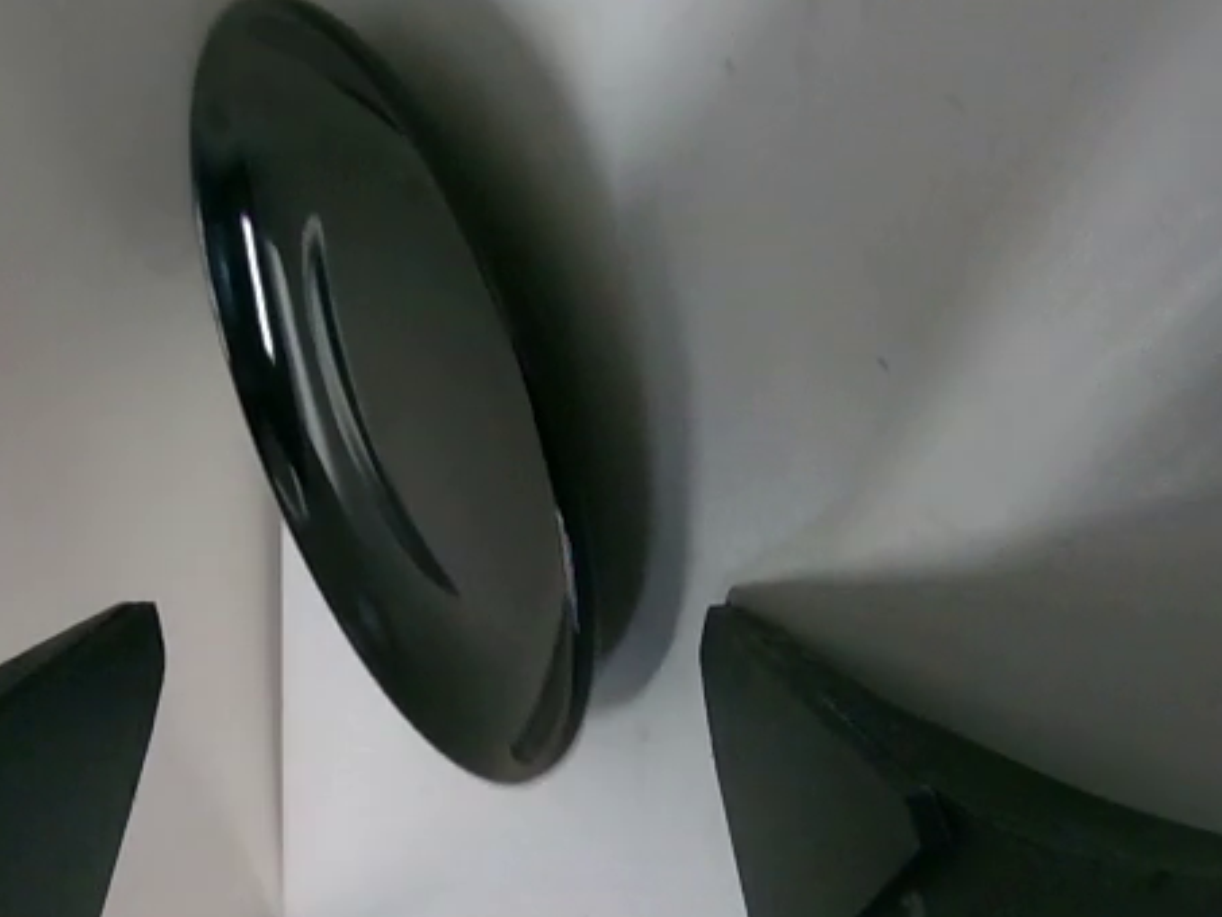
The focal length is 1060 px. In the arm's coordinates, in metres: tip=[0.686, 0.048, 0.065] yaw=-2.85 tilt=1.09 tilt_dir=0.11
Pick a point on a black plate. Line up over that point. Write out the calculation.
Black plate: pixel (365, 316)
Going straight down, the gripper lands at: (566, 578)
Offset right in the image ≈ -0.070 m
Offset up in the image ≈ 0.007 m
Image right, in the arm's axes = (cos(yaw), sin(yaw)) = (cos(-2.85), sin(-2.85)) = (-0.958, -0.287)
Image up, in the arm's axes = (-sin(yaw), cos(yaw)) = (0.287, -0.958)
Move = offset right × image right + offset up × image up = -0.070 × (-0.958, -0.287) + 0.007 × (0.287, -0.958) = (0.069, 0.013) m
New position = tip + move = (0.686, 0.048) + (0.069, 0.013) = (0.755, 0.061) m
Distance to move = √(0.069² + 0.013²) = 0.070 m
Lined up already (within 0.02 m)? 0.070 ≥ 0.02, so no
